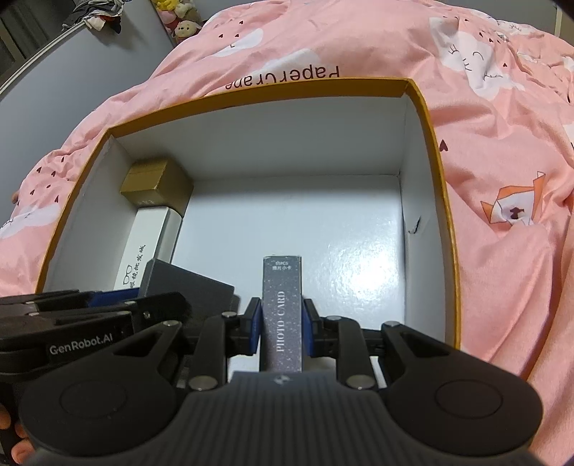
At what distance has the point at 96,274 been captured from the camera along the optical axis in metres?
0.230

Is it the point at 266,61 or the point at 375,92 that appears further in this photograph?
the point at 266,61

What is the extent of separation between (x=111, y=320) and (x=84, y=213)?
0.167m

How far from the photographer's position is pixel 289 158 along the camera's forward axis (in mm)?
251

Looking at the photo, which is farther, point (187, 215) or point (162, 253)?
point (187, 215)

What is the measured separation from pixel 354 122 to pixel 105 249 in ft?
0.896

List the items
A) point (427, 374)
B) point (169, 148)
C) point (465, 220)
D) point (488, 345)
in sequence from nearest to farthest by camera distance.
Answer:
point (427, 374)
point (488, 345)
point (465, 220)
point (169, 148)

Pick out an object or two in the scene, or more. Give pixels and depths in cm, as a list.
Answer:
- gold carton (154, 186): 24.4 cm
- pink duvet (502, 251): 14.3 cm
- storage box (426, 118): 13.4 cm
- long white box (147, 244): 25.3 cm

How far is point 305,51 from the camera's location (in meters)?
0.306

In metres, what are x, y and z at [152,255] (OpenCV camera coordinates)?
(-0.129, 0.015, 0.246)

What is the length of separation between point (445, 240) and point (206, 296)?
0.554ft

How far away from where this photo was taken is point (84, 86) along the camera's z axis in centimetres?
95.5

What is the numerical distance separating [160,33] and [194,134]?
6.312ft

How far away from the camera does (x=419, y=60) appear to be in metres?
0.270

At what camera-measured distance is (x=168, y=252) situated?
0.872 feet

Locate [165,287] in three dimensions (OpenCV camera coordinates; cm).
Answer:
(-8.2, 3.3, 17.6)

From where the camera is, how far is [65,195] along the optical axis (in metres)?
0.382

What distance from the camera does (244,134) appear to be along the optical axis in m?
0.227
